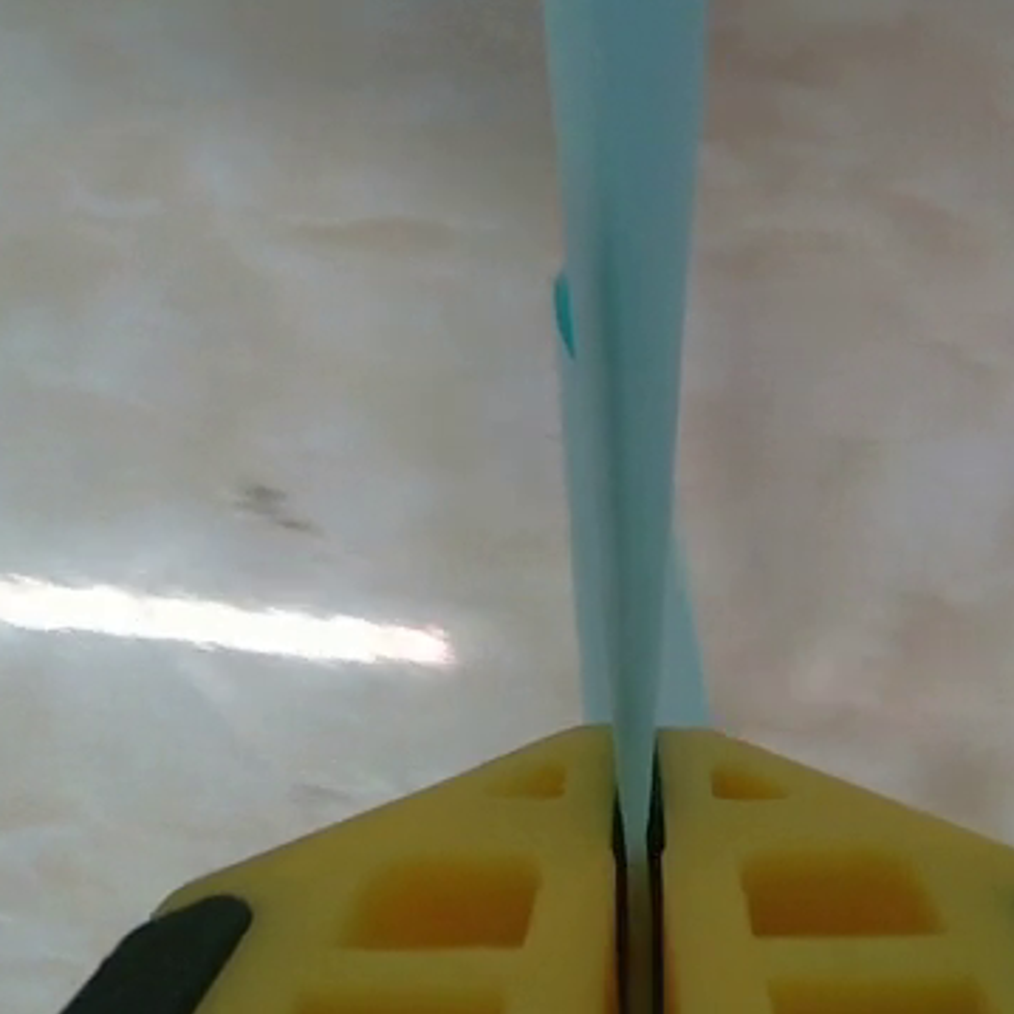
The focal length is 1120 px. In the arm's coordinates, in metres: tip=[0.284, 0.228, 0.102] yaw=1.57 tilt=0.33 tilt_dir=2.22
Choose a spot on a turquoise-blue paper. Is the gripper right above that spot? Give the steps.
Turquoise-blue paper: pixel (625, 97)
Where the gripper would land: (483, 436)
Gap right in the image ≈ 0.025 m
Gap up in the image ≈ 0.054 m
Image right, in the arm's axes = (cos(yaw), sin(yaw)) = (cos(1.57), sin(1.57)) = (0.001, 1.000)
Image up, in the arm's axes = (-sin(yaw), cos(yaw)) = (-1.000, 0.001)
Move = gap right × image right + gap up × image up = 0.025 × (0.001, 1.000) + 0.054 × (-1.000, 0.001) = (-0.054, 0.025) m
Target = tip + move = (0.284, 0.228) + (-0.054, 0.025) = (0.230, 0.253) m
Distance to move = √((-0.054)² + 0.025²) = 0.060 m
Lined up (within 0.02 m)? 0.060 ≥ 0.02, so no
